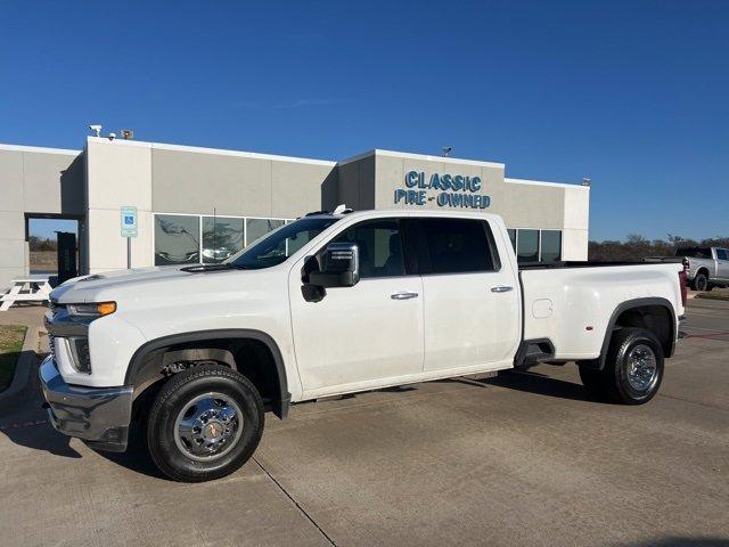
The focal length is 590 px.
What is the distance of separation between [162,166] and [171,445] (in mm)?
13883

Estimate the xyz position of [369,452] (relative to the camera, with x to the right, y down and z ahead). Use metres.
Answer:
(0.04, 1.45, 4.78)

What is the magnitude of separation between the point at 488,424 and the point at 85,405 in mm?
3469

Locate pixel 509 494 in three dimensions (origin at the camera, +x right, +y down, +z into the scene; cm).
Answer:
(98, 149, 400)

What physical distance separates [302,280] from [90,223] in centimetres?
1325

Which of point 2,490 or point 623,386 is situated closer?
point 2,490

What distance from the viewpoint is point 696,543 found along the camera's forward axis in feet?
10.9

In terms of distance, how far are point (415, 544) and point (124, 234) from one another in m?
8.73

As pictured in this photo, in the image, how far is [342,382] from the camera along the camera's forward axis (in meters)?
4.70

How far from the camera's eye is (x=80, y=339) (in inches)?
155

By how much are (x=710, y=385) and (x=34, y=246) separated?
78848mm

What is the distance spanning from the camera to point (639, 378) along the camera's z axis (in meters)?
6.31

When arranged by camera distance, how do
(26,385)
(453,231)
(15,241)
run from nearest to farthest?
(453,231) < (26,385) < (15,241)

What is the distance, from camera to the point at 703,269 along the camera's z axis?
2516 centimetres

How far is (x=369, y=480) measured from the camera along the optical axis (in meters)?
4.23

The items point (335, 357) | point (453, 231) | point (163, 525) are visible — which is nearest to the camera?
point (163, 525)

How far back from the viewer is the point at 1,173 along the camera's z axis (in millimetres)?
17234

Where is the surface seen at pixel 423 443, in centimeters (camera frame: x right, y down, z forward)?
(50, 144, 498)

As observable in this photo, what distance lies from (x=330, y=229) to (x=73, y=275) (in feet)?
54.5

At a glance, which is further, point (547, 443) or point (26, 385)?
point (26, 385)

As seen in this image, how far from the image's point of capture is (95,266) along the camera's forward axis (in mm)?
15992

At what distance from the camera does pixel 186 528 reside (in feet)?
11.6
